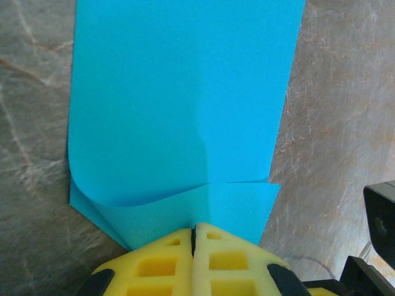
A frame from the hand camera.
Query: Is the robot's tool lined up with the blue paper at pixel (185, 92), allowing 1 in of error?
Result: no
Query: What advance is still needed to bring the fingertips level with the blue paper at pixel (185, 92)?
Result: ~1.4 cm
